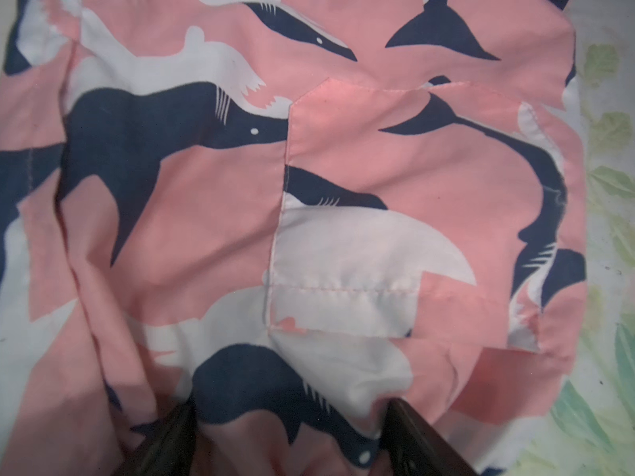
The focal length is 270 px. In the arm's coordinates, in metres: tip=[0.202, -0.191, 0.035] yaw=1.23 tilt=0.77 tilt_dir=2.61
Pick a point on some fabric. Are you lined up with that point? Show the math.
Fabric: at (285, 204)
Going straight down, the gripper lands at: (293, 400)
Gap right in the image: about -0.004 m
Gap up in the image: about 0.066 m
Image right, in the arm's axes = (cos(yaw), sin(yaw)) = (cos(1.23), sin(1.23)) = (0.334, 0.942)
Image up, in the arm's axes = (-sin(yaw), cos(yaw)) = (-0.942, 0.334)
Move = gap right * image right + gap up * image up = -0.004 * (0.334, 0.942) + 0.066 * (-0.942, 0.334) = (-0.064, 0.018) m
Goal = tip + move = (0.202, -0.191) + (-0.064, 0.018) = (0.138, -0.173) m
Distance to move = sqrt((-0.064)^2 + 0.018^2) = 0.066 m
Lined up (within 0.02 m)? 0.066 >= 0.02, so no
